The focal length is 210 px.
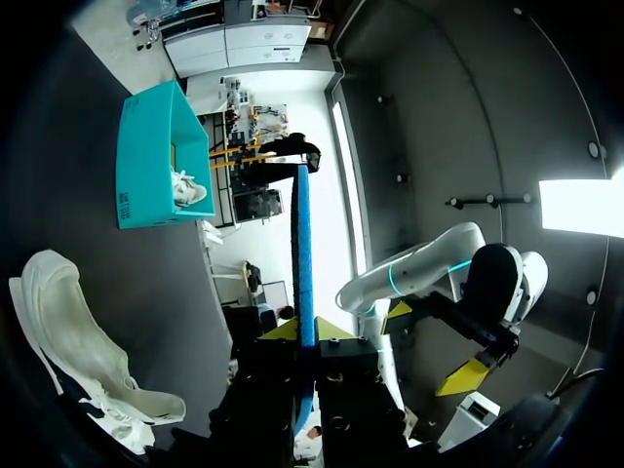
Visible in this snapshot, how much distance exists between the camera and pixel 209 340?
2.121ft

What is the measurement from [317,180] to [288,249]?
1.22 meters

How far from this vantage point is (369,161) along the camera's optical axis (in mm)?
3065

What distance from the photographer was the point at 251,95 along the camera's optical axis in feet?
9.01

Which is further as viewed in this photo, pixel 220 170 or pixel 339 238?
pixel 339 238

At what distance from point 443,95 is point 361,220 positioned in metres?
2.24

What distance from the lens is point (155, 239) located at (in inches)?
16.86

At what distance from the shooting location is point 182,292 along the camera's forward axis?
54.5 cm

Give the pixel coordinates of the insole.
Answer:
[303,245]

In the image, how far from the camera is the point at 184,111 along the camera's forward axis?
0.40 metres

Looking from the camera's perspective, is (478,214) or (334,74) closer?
(478,214)

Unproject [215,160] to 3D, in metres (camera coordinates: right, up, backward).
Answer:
(-1.410, 1.179, -2.702)

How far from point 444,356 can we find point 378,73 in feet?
15.87

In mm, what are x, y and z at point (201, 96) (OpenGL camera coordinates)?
(-1478, 1946, -2008)

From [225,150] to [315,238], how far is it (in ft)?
6.35

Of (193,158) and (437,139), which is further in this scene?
(437,139)

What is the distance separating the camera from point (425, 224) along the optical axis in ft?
8.78

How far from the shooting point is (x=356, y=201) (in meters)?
3.11
